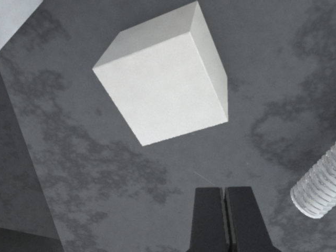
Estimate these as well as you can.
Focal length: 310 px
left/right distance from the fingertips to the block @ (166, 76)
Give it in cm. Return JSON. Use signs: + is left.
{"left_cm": 1.7}
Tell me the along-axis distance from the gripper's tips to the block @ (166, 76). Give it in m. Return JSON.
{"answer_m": 0.030}
